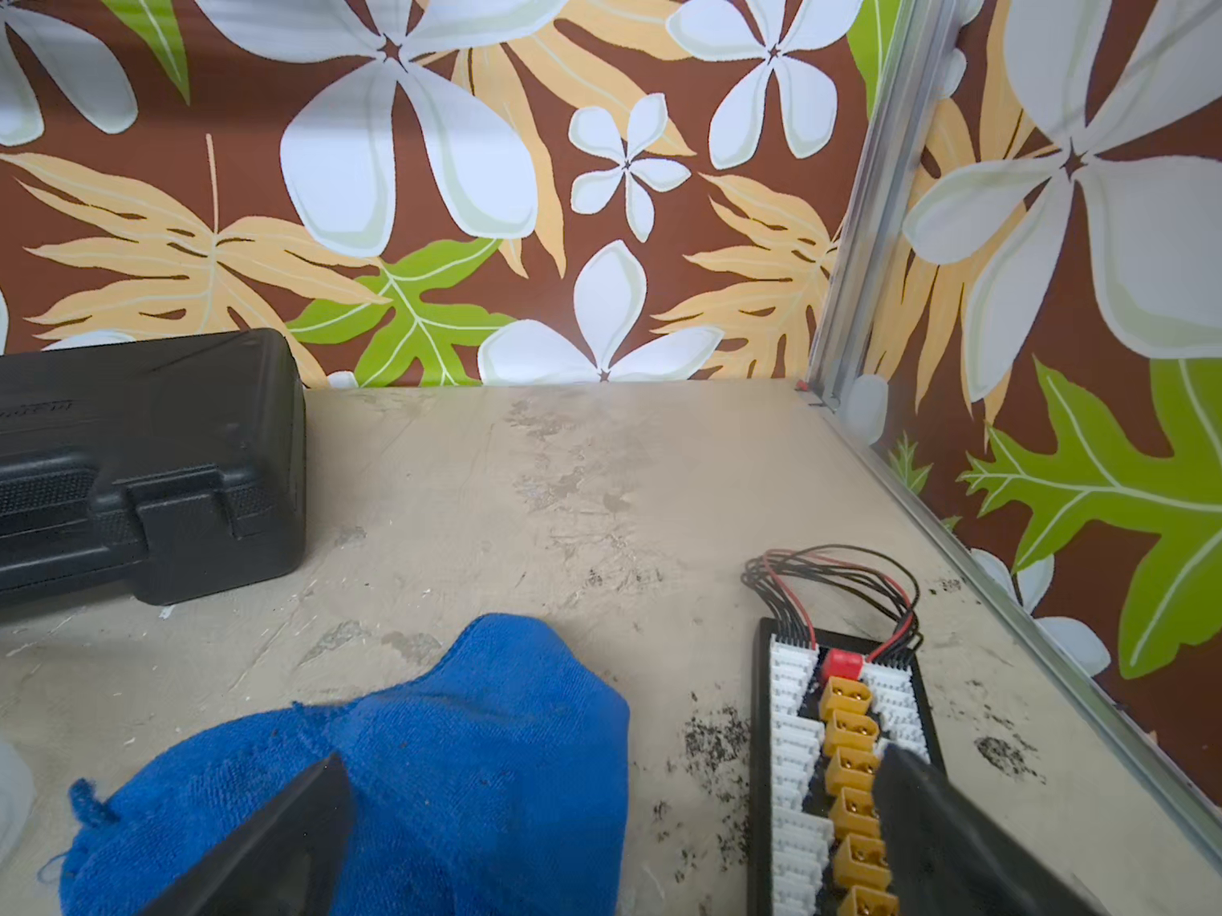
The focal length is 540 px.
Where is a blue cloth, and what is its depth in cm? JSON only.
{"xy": [485, 753], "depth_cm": 17.5}
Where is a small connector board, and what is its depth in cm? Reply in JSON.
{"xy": [828, 719], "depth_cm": 21.2}
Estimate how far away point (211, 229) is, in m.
0.417
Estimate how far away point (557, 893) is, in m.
0.160
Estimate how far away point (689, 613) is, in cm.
27.5
